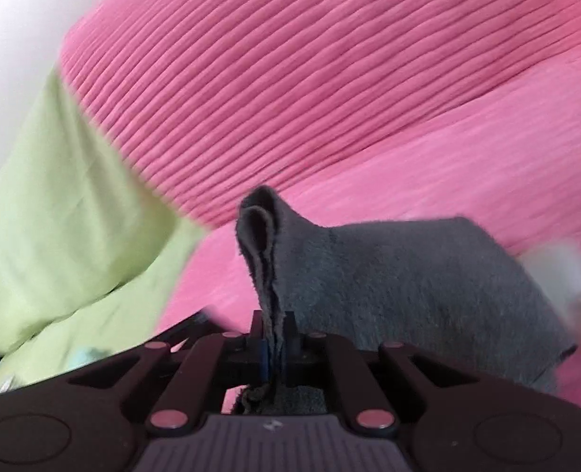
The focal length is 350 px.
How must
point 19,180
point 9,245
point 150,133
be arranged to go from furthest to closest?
point 9,245 → point 19,180 → point 150,133

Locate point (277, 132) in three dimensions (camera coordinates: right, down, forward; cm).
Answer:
(-1.8, -15.2, 50.1)

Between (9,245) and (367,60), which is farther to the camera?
(9,245)

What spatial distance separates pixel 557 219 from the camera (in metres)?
0.222

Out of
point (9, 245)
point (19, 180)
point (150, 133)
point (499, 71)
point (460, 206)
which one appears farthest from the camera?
point (9, 245)

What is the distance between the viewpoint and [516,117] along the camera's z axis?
1.133 feet

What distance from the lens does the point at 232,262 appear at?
50.4 cm

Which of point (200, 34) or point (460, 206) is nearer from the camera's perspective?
point (460, 206)

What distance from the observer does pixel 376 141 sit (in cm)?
48.5

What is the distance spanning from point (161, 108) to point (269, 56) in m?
0.191

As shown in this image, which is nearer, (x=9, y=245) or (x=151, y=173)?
(x=151, y=173)

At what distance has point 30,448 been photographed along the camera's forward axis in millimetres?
38

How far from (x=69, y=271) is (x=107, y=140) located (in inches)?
18.89

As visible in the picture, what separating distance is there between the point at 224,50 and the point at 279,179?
221 mm

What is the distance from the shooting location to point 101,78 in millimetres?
482

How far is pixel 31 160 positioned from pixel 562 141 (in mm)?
982

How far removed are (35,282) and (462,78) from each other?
1.291 m

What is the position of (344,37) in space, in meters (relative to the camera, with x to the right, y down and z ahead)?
(0.075, -0.258, 0.405)

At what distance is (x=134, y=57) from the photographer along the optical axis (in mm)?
453

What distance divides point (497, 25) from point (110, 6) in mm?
588

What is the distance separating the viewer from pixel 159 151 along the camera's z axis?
1.818ft

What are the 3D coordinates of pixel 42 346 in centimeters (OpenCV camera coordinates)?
(-86.7, 39.6, 97.0)

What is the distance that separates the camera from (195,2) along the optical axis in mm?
397
